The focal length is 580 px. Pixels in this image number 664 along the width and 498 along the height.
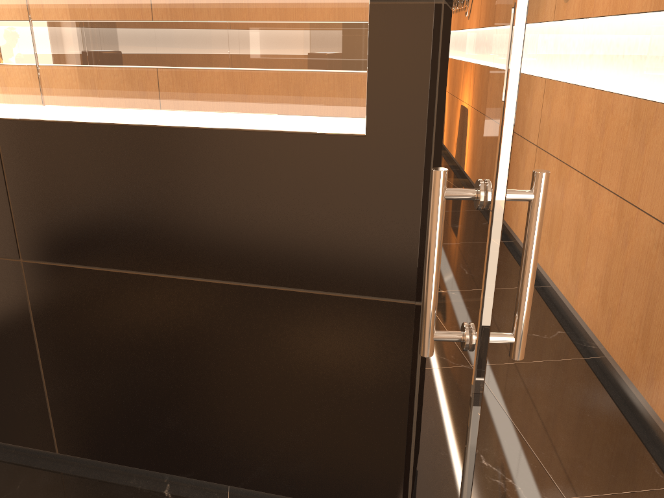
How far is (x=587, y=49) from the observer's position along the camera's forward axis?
3.58 metres

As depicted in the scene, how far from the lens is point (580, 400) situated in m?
2.92

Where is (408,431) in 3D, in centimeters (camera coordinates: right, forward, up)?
(26, 193, -61)

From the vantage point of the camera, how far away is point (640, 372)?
111 inches

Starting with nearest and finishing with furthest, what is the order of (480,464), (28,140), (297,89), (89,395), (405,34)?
(405,34) < (297,89) < (28,140) < (89,395) < (480,464)

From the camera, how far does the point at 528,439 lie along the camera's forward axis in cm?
263

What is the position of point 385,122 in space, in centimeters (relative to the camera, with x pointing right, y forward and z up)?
(15, 165, 36)

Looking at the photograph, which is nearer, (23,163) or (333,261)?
(333,261)

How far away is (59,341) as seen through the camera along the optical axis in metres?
2.22

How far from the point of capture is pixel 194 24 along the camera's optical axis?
1.69 m

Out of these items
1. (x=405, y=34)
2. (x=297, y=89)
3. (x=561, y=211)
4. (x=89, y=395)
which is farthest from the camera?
(x=561, y=211)

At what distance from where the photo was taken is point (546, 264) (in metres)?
4.24

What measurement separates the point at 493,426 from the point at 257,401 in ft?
4.06

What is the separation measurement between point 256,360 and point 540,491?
1.29 m

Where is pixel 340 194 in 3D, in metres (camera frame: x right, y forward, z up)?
(0.03, 1.76, 0.17)

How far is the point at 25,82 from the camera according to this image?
1.89 meters

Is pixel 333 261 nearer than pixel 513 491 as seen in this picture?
Yes

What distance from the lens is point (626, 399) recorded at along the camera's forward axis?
2.94 meters

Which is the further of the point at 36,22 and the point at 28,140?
the point at 28,140

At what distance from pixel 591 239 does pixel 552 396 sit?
104cm

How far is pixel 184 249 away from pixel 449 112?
3.58ft

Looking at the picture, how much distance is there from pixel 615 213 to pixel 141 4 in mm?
2596

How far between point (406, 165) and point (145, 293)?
3.41ft
